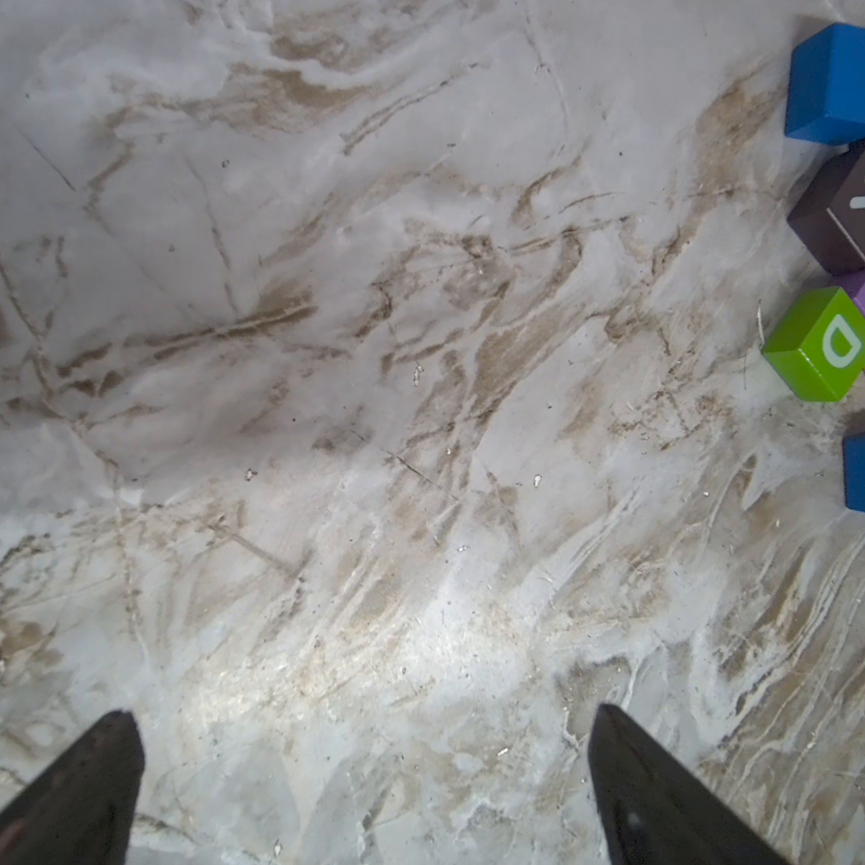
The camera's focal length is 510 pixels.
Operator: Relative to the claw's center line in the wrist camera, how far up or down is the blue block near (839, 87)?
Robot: Jog 4.4 inches up.
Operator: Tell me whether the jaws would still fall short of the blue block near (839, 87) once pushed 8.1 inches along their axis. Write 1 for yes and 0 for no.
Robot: 0
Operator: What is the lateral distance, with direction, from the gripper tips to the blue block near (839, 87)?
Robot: Roughly 6.5 inches to the right.
